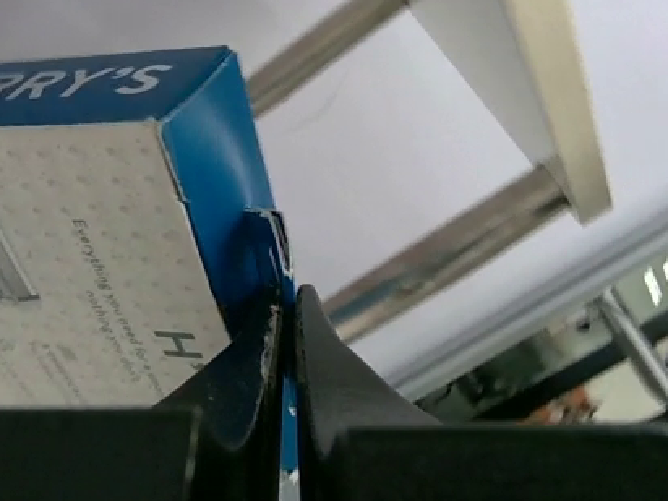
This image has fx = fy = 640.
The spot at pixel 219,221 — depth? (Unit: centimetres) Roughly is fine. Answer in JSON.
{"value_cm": 13}
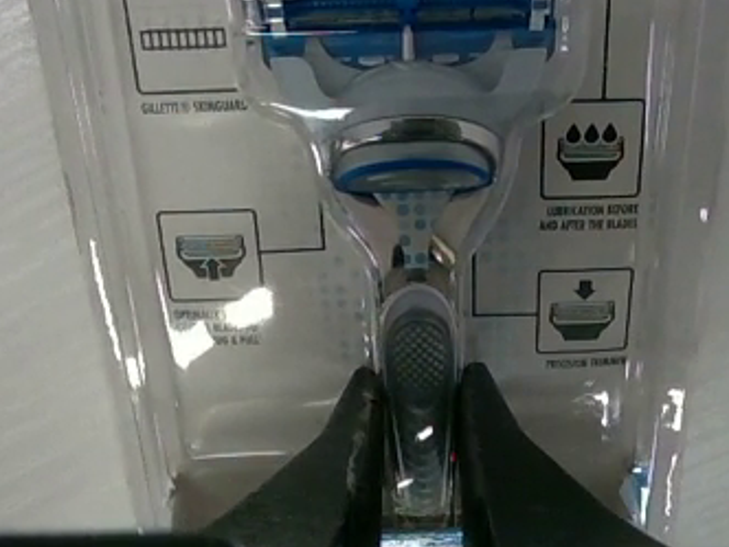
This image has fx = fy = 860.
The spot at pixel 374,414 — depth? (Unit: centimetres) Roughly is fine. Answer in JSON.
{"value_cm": 12}
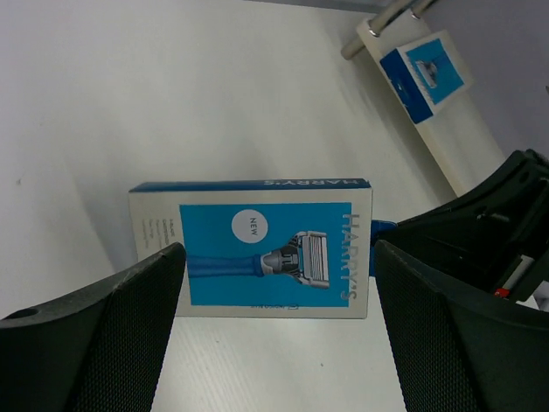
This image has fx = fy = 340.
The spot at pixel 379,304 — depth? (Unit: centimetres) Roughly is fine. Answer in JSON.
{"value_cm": 47}
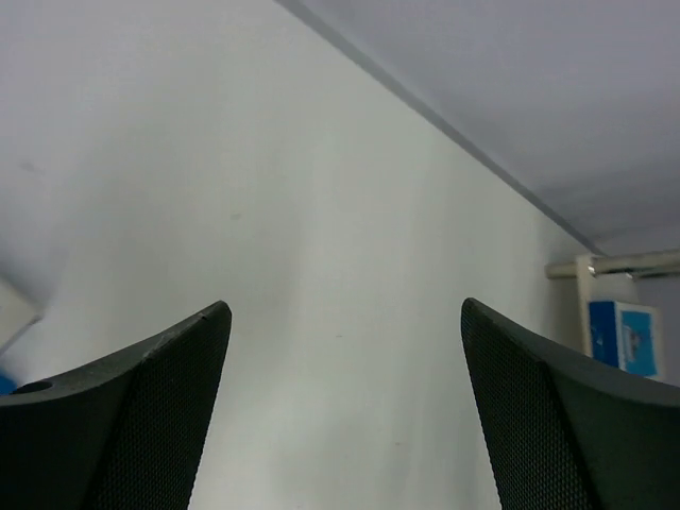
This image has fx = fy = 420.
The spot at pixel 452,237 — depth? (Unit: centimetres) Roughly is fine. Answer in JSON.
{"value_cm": 49}
